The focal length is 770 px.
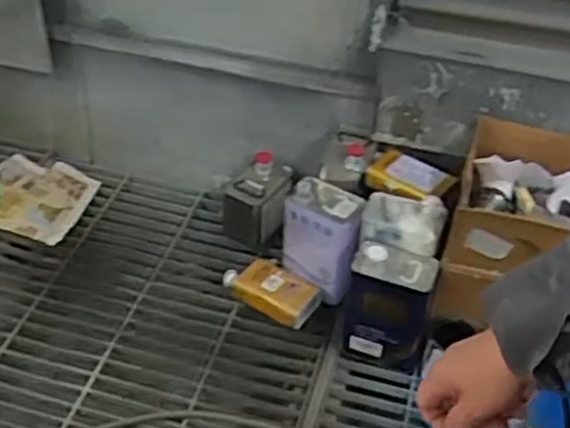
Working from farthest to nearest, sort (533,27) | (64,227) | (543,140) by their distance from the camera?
1. (64,227)
2. (543,140)
3. (533,27)

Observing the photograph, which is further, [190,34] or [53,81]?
[53,81]

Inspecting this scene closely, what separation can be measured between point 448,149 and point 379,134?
0.501 feet

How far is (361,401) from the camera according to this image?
160.6 centimetres

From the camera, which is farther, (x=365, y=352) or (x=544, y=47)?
(x=365, y=352)

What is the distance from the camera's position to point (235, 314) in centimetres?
171.5

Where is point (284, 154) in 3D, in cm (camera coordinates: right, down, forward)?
(-0.1, -14.4, 187.5)

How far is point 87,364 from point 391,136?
0.815 meters

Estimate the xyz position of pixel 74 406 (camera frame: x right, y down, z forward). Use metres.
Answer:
(-0.425, 0.388, 1.550)

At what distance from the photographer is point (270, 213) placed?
72.72 inches

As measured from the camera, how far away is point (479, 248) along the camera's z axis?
1.447 m

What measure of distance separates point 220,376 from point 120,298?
315 millimetres

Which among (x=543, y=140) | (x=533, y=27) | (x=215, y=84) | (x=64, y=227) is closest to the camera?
(x=533, y=27)

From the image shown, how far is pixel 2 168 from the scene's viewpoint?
1981mm

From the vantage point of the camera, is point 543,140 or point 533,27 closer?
point 533,27

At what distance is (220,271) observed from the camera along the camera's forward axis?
1810mm

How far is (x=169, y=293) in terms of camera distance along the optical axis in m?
1.769

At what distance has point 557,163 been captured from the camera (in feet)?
5.243

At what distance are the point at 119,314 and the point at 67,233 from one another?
29.4 centimetres

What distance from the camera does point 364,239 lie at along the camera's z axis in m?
1.543

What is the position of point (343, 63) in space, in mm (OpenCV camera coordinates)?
(119, -309, 1578)

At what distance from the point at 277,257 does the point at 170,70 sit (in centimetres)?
50.7

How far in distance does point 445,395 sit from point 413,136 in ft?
3.475
